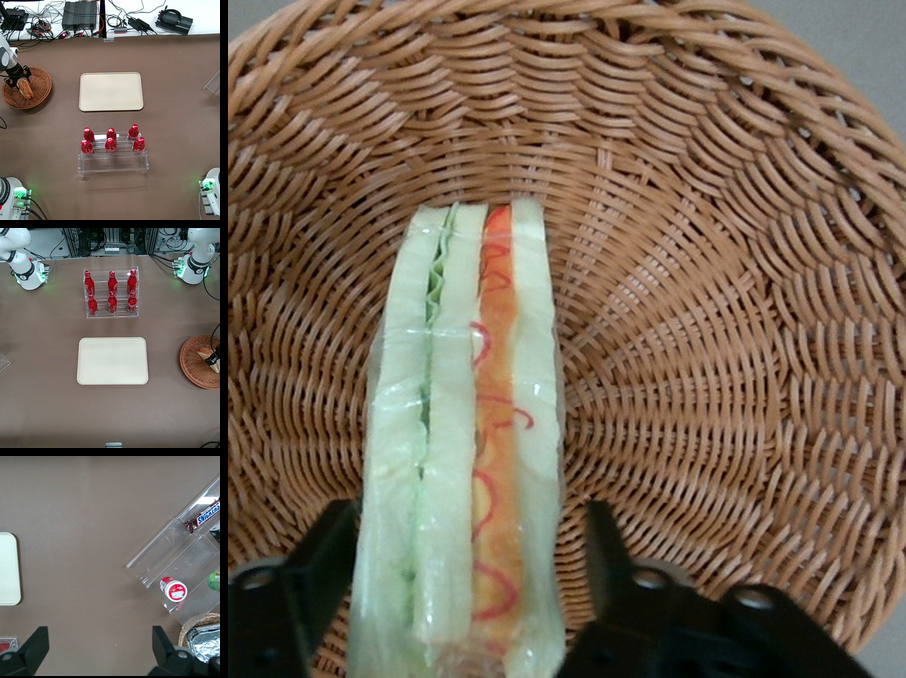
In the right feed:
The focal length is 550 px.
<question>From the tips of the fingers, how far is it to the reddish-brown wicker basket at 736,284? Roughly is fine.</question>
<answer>My estimate: 13 centimetres.</answer>
